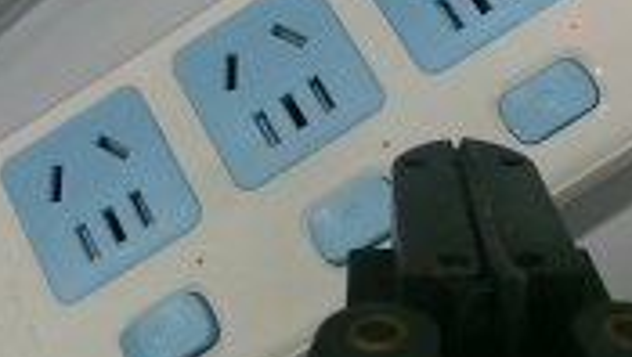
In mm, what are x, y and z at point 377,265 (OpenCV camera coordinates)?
(7, 10, 91)

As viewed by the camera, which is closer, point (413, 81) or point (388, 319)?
point (388, 319)

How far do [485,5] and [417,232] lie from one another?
0.077m

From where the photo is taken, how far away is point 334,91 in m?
0.154

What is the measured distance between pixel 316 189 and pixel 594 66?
0.058 metres

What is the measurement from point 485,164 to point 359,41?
54mm

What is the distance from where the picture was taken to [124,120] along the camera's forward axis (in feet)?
0.537

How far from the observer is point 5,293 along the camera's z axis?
16.3 cm

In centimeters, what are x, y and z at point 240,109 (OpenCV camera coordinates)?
(-1.5, -1.4, 15.8)

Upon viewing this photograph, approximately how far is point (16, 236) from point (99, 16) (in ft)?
0.219

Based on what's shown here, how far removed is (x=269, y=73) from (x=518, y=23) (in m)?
0.050

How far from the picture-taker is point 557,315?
7.8cm

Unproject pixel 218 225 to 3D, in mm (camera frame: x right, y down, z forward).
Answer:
(-18, 9, 155)

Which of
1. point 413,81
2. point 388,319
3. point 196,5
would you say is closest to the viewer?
point 388,319

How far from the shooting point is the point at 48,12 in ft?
0.686

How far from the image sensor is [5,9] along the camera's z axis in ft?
0.692

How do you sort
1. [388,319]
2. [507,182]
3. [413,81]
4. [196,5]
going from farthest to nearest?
[196,5] → [413,81] → [507,182] → [388,319]

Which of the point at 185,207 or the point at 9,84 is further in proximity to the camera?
the point at 9,84

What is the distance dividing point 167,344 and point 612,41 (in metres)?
0.101

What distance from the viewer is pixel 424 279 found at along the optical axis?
0.080 m

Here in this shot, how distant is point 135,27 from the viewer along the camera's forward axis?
0.202 meters

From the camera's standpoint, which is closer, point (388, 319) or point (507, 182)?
point (388, 319)

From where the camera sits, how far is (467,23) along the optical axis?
0.150 m
